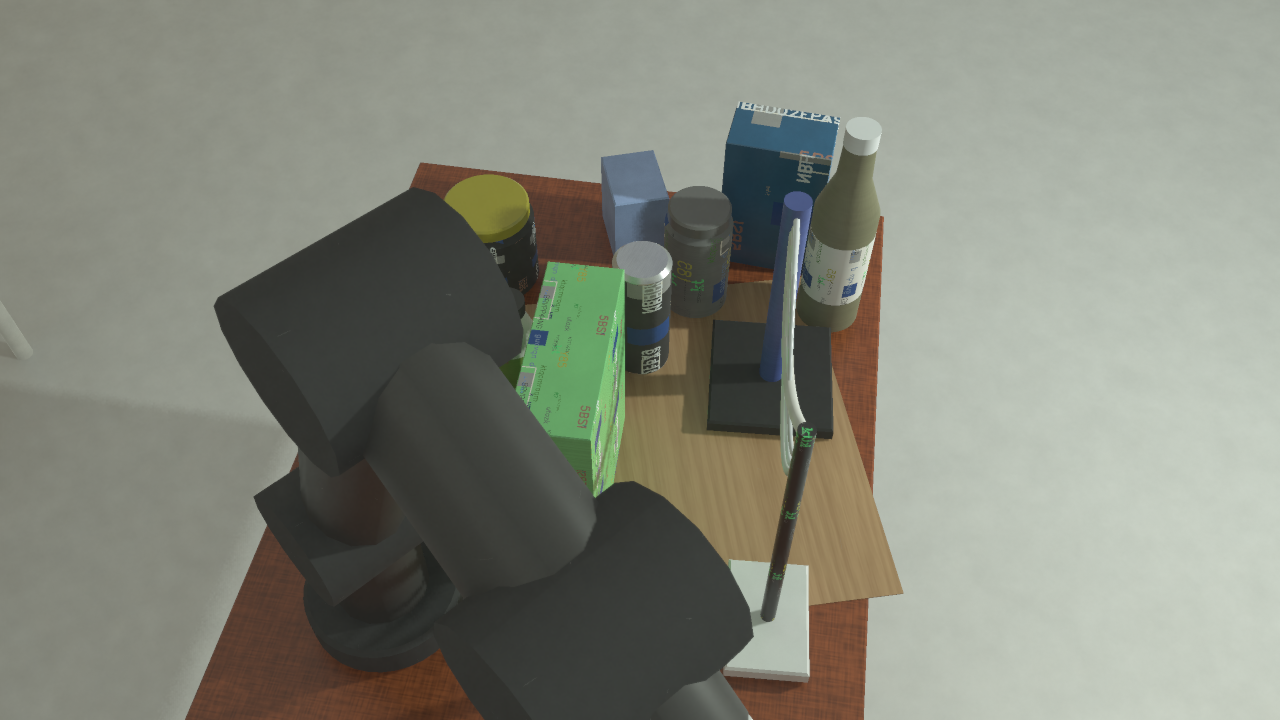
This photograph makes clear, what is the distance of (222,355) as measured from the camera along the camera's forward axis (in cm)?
196.0

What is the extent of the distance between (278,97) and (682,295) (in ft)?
5.280

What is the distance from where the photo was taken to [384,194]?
2.214 metres

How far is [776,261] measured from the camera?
3.086ft

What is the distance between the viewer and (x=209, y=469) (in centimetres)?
181.5

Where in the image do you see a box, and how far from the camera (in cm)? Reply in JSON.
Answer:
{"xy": [771, 171], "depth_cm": 106.6}

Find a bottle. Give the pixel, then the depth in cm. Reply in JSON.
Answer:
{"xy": [842, 233], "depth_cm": 100.8}

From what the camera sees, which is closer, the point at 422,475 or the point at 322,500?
the point at 422,475

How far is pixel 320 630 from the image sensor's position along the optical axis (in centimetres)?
87.7

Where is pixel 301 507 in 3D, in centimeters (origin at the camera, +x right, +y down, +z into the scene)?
(-22.7, 9.9, 76.1)

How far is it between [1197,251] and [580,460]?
1735 millimetres

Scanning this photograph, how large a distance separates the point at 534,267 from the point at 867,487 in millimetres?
389

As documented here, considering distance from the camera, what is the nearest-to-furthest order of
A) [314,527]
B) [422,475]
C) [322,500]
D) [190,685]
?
[422,475]
[322,500]
[314,527]
[190,685]

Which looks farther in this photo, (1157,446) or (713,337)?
(1157,446)

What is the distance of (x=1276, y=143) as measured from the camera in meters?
2.326

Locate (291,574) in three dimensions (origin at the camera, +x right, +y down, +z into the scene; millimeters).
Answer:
(-291, 179, 946)

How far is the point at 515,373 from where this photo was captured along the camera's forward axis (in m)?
1.006

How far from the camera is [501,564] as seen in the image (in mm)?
474

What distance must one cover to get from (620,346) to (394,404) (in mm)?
452
